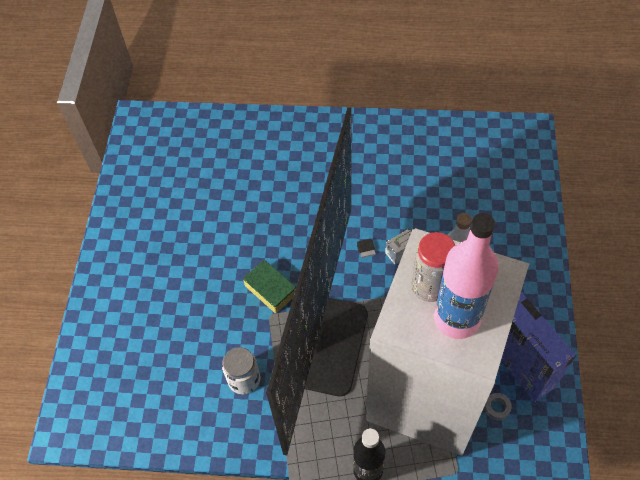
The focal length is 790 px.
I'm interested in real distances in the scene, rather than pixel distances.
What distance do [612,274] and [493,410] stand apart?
50.69 inches

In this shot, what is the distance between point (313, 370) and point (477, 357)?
0.517 meters

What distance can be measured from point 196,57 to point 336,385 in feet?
6.612

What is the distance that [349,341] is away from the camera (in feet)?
5.699

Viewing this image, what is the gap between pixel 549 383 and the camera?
5.219 ft

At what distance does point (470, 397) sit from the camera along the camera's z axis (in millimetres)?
1333

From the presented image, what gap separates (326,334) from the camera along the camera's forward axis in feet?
5.733

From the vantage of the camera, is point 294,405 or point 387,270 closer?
point 294,405

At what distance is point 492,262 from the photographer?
3.673ft

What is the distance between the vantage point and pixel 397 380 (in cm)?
139.4

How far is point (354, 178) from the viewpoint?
1970 millimetres

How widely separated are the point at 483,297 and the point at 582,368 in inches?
61.22

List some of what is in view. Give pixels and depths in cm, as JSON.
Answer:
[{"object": "jar", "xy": [430, 265], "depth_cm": 121.9}]

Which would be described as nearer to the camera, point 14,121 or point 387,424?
point 387,424

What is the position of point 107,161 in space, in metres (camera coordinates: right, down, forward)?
(-0.543, -0.200, 2.023)

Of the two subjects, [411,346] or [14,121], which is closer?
[411,346]

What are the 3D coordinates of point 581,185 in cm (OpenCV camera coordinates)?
(96.3, -20.1, 291.7)

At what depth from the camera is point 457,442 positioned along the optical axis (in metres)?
1.553
